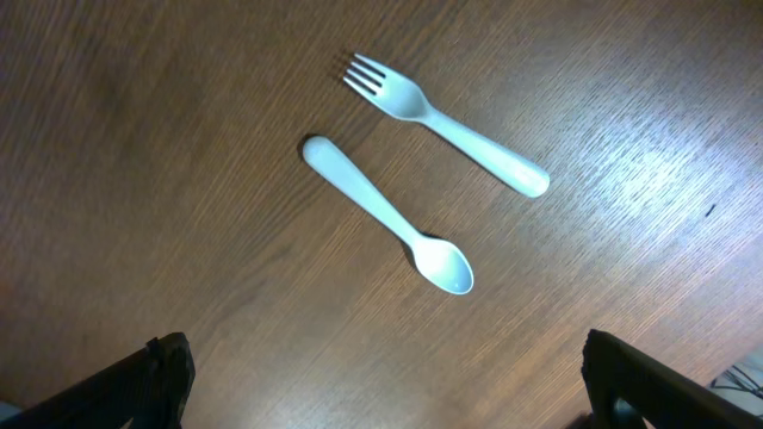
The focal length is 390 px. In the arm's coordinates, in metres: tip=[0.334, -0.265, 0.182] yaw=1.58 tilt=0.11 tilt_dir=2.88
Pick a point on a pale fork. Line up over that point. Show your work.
Pale fork: at (394, 93)
Where the gripper would land: (372, 176)
Gap right in the picture ≈ 0.015 m
Gap up in the picture ≈ 0.057 m
Picture right, in the arm's axes = (cos(yaw), sin(yaw)) = (cos(1.58), sin(1.58)) = (-0.009, 1.000)
Picture up, in the arm's axes = (-sin(yaw), cos(yaw)) = (-1.000, -0.009)
Move = gap right × picture right + gap up × picture up = 0.015 × (-0.009, 1.000) + 0.057 × (-1.000, -0.009) = (-0.057, 0.014) m
Goal = tip + move = (0.334, -0.265) + (-0.057, 0.014) = (0.277, -0.251) m
Distance to move = √((-0.057)² + 0.014²) = 0.059 m
Already lined up (within 0.02 m)? 0.059 ≥ 0.02, so no
